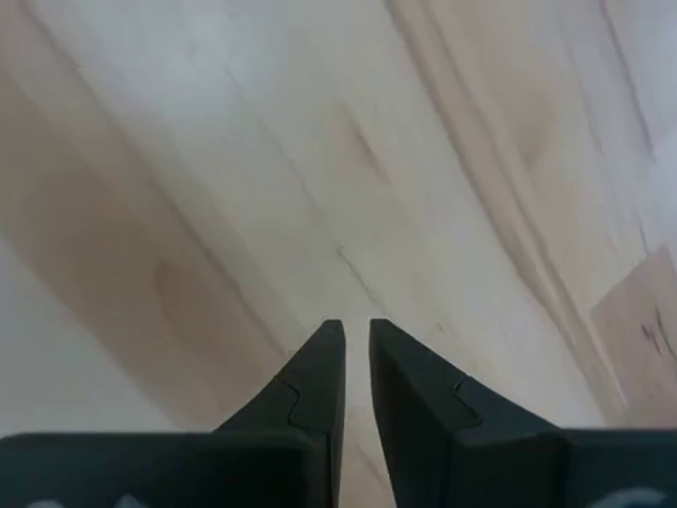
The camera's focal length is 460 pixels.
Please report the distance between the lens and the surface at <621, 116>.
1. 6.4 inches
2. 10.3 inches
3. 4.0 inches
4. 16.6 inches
1
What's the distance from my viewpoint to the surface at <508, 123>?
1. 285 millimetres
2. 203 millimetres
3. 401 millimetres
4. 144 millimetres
4
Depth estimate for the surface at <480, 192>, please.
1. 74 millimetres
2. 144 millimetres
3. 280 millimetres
2
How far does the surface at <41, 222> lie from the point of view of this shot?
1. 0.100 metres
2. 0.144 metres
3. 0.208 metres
1
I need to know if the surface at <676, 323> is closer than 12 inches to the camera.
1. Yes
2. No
1
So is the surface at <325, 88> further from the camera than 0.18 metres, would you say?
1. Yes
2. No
2
